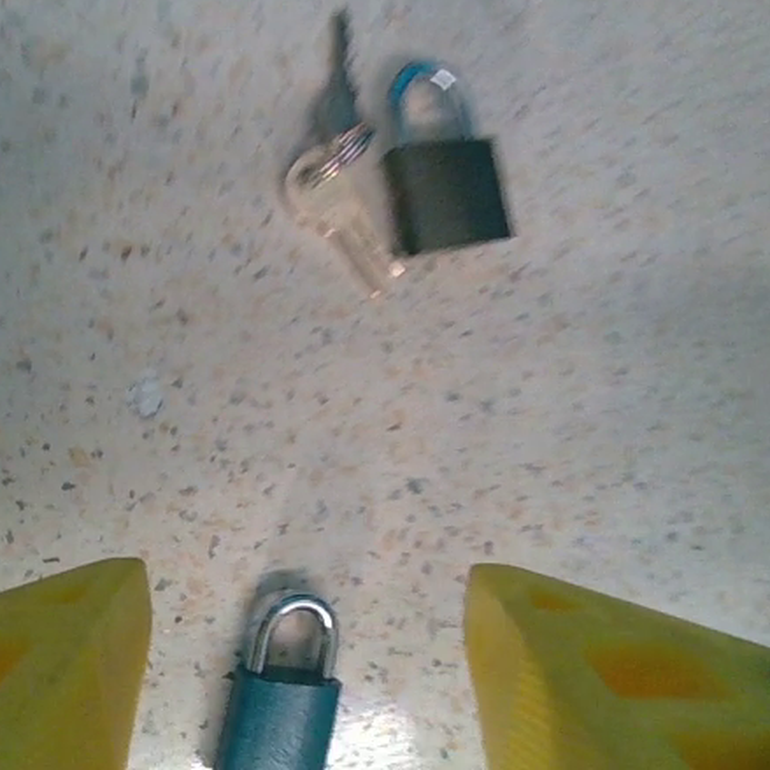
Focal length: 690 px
Tell me how long the black padlock at [442, 172] is, end to end. Answer in millimetres.
51 millimetres
How far back from the lens is the teal padlock at [283, 707] (millimetres)?
146 millimetres
